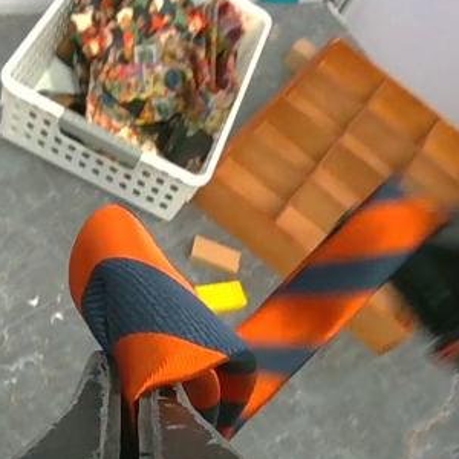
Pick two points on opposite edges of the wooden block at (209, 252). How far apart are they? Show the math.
Physical span ≈ 5.0 cm
Edges: (191, 246), (239, 263)
Span in the image = √((239 - 191)² + (263 - 246)²) = 51 px
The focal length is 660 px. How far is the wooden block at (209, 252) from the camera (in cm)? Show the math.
Distance from the camera = focal length × physical span / span in the image = 660 × 5.0 / 51 = 64.7 cm
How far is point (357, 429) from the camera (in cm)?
62.2
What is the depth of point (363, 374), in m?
0.656
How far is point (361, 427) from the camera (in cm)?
62.4
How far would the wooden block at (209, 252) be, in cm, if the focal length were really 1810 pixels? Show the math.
Distance from the camera = focal length × physical span / span in the image = 1810 × 5.0 / 51 = 177.5 cm
